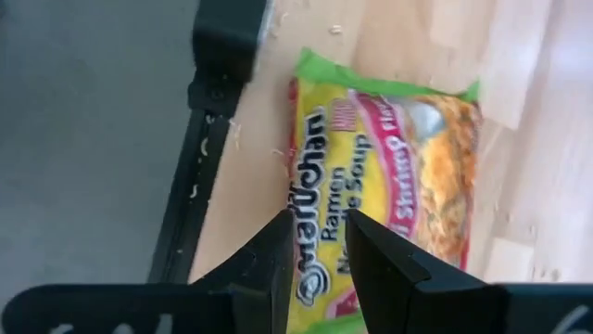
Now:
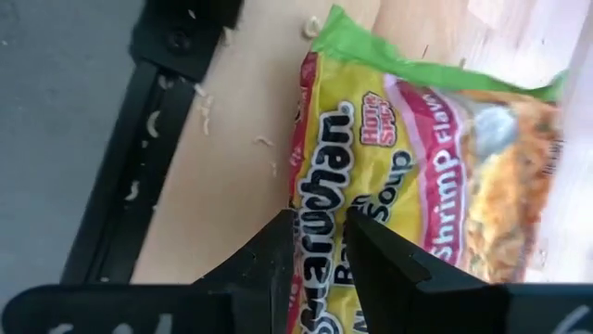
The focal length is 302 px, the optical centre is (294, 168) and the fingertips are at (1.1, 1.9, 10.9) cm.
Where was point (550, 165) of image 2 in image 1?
[473, 145]
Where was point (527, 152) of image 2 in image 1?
[455, 137]
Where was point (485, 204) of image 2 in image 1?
[432, 176]
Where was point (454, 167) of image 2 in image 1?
[403, 148]
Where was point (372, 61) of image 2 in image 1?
[338, 81]
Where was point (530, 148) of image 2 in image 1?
[457, 134]
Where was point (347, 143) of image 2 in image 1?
[323, 132]
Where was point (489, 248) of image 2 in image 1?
[441, 209]
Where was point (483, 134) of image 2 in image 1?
[420, 125]
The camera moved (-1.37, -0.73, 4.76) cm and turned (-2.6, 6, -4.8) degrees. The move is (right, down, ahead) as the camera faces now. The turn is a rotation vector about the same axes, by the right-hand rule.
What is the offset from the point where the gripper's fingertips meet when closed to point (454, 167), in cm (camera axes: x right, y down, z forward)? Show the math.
Match in image 1: (403, 148)
Lens distortion: small
Corrected for the turn = (403, 148) rotated by (2.6, -6, 4.8) degrees = (371, 143)
Parallax in x = 371 − 454 = -83 px
Pixels from centre = 371 − 294 = 77 px
Depth = (focal length × move right − pixels from centre × move ahead) / parallax = (302 × (-1.37) − 77 × 4.76) / (-83) = (-413.74 − 366.52) / (-83) = -780.26 / (-83) = 9.4 cm
Right of the camera = (x − centre x) × depth / focal length = (454 − 294) × 9.4 / 302 = 5.0 cm
Down from the camera = (y − centre y) × depth / focal length = (167 − 168) × 9.4 / 302 = 0.0 cm
Offset = (right, down, depth) − fingertips = (5.0, 0.0, 9.4) − (1.1, 1.9, 10.9) = (3.9, -1.9, -1.5) cm
Is that point where the fingertips would close? no
